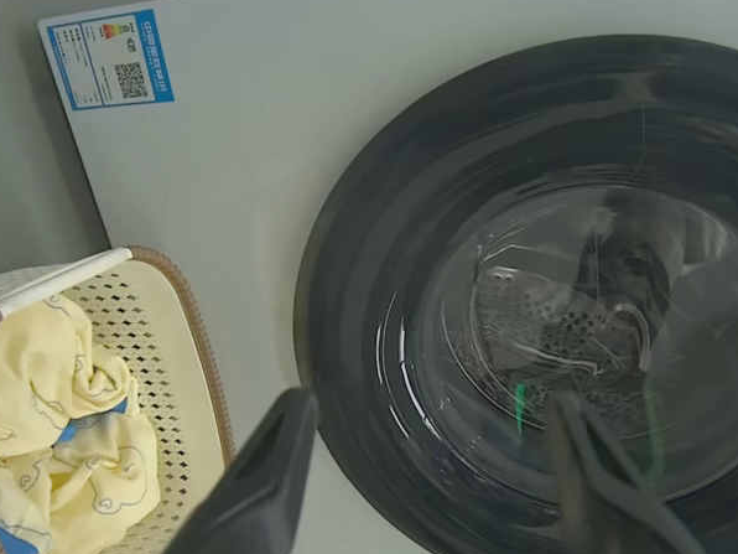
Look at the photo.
Q1. Could you work out the distance between the surface at column 639, row 289 and the surface at column 306, row 267? I need it in m. Reply in plain English.
A1. approx 0.264 meters

Q2. The surface at column 306, row 267 and the surface at column 438, row 117: which one is nearer to the camera? Reply in plain English.
A2. The surface at column 438, row 117 is nearer the lens.

Q3. Need to know how much deeper the surface at column 462, row 150 is than the surface at column 706, row 97. I need it in m. Reply in plain English.
A3. 0.068 meters farther.

Q4. For this image, determine the depth of the surface at column 526, row 472. I need it in m. Reply in plain English.
A4. About 0.547 meters.

Q5. Along the viewing direction, how far away is the surface at column 716, row 393? I need it in m. Reply in plain English.
A5. Roughly 0.465 meters from the viewpoint.

Q6. Between the surface at column 706, row 97 and the surface at column 526, row 472, what's the distance? I need it in m. Reply in plain English.
A6. Around 0.354 meters, point to point.

Q7. Along the viewing direction, how far away is the surface at column 639, row 289? I need it in m. Reply in plain English.
A7. Roughly 0.473 meters from the viewpoint.

